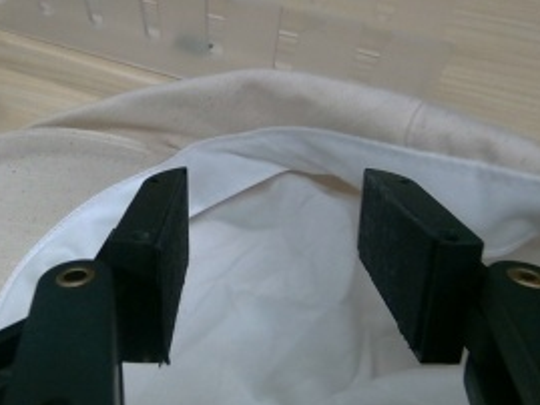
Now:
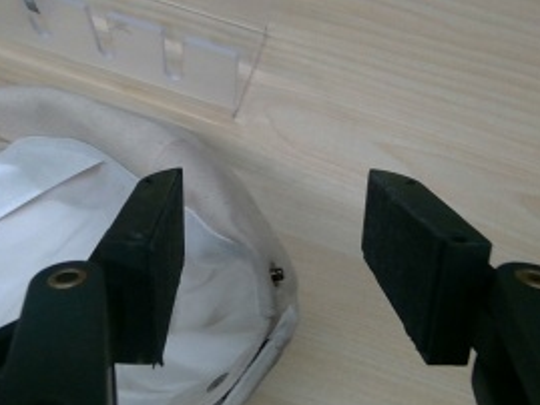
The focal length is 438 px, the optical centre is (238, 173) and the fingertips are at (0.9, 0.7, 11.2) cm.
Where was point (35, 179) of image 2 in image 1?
[203, 191]
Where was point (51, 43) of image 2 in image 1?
[221, 62]
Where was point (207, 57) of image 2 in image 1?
[405, 60]
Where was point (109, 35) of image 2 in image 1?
[295, 42]
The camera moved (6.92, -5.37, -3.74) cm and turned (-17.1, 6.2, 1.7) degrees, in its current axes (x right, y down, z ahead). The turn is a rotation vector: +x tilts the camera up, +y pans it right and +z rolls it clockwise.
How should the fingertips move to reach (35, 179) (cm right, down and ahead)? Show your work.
In image 1: (203, 191)
Lens distortion: small
With the camera's turn undone = (203, 191) rotated by (17.1, -6.2, -1.7) degrees = (151, 59)
Disparity in y = 59 - 179 = -120 px
Pixels from centre = 59 - 173 = -114 px
Depth = (focal length × move down - pixels from centre × move ahead) / disparity = (438 × (-5.37) - (-114) × (-3.74)) / (-120) = (-2352.06 - 426.36) / (-120) = -2778.42 / (-120) = 23.2 cm
Right of the camera = (x - centre x) × depth / focal length = (35 - 238) × 23.2 / 438 = -10.8 cm
Down from the camera = (y - centre y) × depth / focal length = (179 - 173) × 23.2 / 438 = 0.3 cm
From the fingertips = (right, down, depth) - fingertips = (-10.8, 0.3, 23.2) - (0.9, 0.7, 11.2) = (-11.7, -0.4, 12.0) cm
Is that point where the fingertips would close? no
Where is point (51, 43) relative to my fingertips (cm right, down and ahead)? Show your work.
In image 1: (221, 62)
Lens distortion: small
With the camera's turn undone = (221, 62) rotated by (17.1, -6.2, -1.7) degrees = (161, -95)
Disparity in y = -95 - 43 = -138 px
Pixels from centre = -95 - 173 = -268 px
Depth = (focal length × move down - pixels from centre × move ahead) / disparity = (438 × (-5.37) - (-268) × (-3.74)) / (-138) = (-2352.06 - 1002.32) / (-138) = -3354.38 / (-138) = 24.3 cm
Right of the camera ≈ -10.5 cm
Down from the camera ≈ -7.3 cm
From the fingertips = (right, down, depth) - fingertips = (-10.5, -7.3, 24.3) - (0.9, 0.7, 11.2) = (-11.4, -8.0, 13.1) cm
Is that point where the fingertips would close? no
